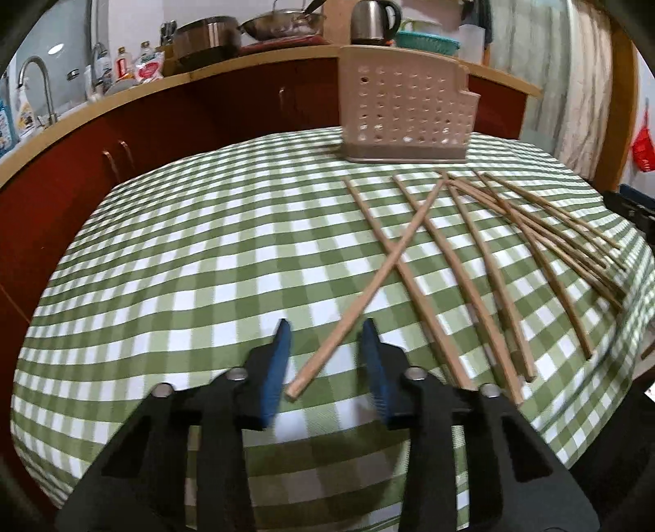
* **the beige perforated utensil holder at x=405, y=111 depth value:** 244 mm
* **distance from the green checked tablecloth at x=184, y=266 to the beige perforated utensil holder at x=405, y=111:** 278 mm
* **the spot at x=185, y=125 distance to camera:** 634 mm
